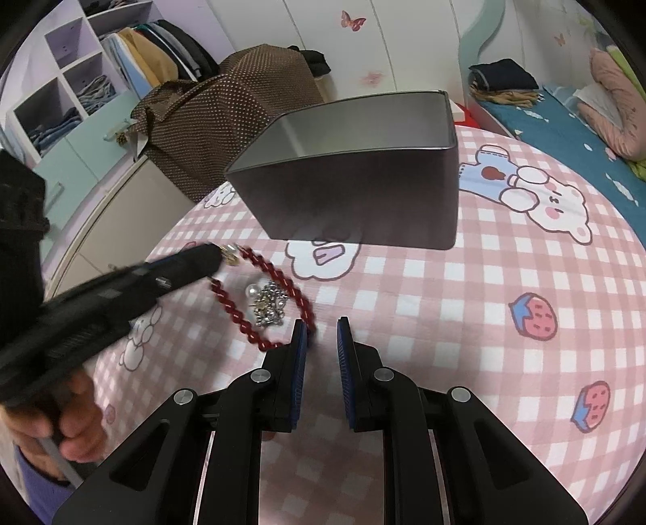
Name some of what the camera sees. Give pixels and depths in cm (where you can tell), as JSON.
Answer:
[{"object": "bed", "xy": [565, 121]}, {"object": "brown dotted bag", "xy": [226, 109], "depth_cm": 54.9}, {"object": "small silver trinket", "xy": [269, 305], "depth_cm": 16.0}, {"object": "grey metal box", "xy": [363, 198], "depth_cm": 13.0}]

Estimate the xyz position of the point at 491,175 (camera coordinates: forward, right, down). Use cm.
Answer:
(15.7, 14.1, -7.6)

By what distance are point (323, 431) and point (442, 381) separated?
0.062 meters

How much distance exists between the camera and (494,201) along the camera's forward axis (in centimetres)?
14.3

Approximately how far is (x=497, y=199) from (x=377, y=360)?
14.9cm

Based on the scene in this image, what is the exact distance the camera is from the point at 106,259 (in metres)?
0.554

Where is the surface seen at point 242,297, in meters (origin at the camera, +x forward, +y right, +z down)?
(0.175, -0.055, 0.021)

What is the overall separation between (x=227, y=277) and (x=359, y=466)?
165mm

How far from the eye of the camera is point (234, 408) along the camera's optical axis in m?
0.063

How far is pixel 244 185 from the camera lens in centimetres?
15.5

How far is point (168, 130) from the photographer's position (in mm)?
631

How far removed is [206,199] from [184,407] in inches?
11.92

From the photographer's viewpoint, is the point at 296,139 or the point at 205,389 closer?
the point at 205,389

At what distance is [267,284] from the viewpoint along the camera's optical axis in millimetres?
174

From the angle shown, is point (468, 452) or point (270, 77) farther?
point (270, 77)

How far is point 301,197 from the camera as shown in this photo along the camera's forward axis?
146 mm

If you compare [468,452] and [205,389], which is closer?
[468,452]

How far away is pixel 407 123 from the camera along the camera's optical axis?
16.3 cm
